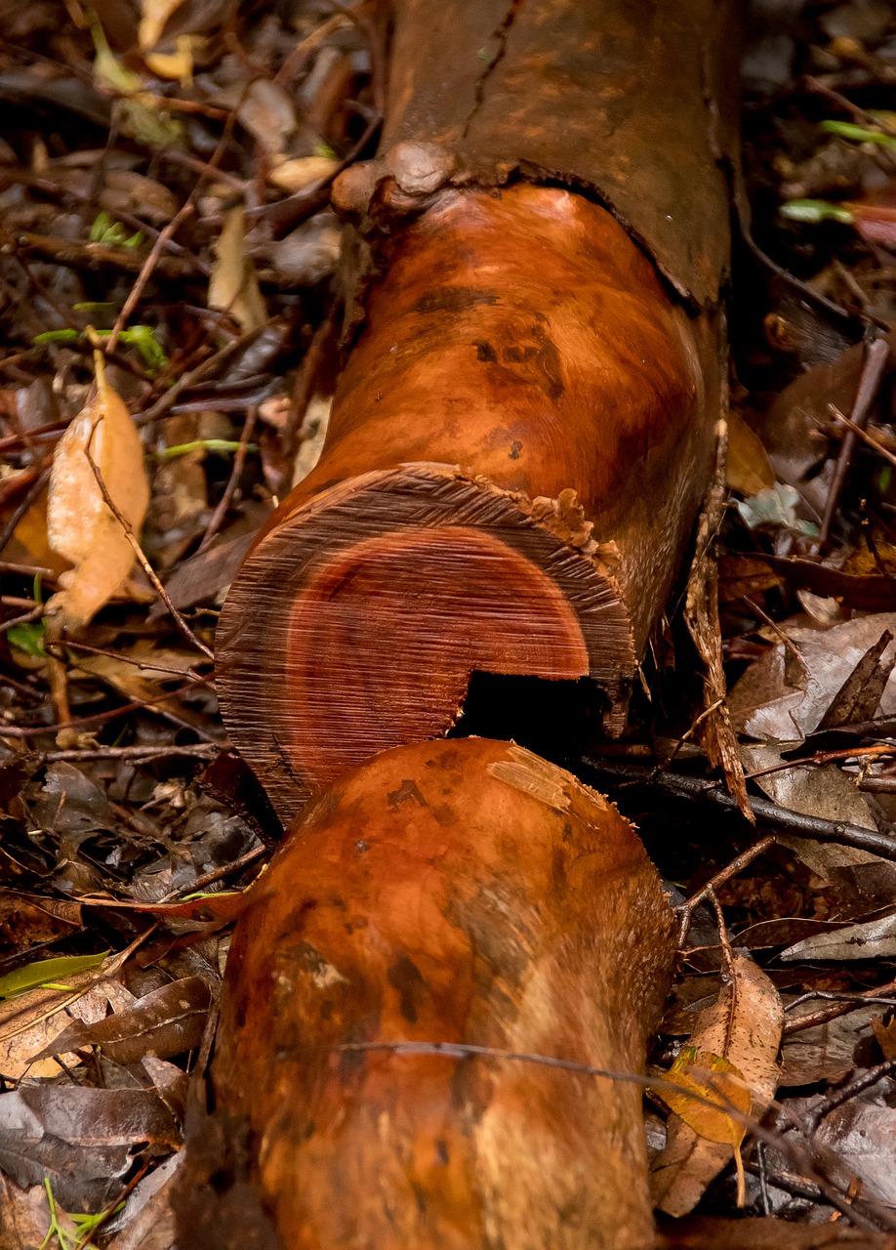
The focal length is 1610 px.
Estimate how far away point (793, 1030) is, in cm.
46.2
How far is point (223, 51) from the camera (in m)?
0.82
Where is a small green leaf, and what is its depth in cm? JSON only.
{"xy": [203, 446], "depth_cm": 65.8}
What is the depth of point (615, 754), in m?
0.51
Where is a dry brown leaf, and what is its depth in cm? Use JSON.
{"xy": [89, 507], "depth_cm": 58.7}
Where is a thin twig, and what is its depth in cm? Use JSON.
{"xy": [142, 554], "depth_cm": 54.4}
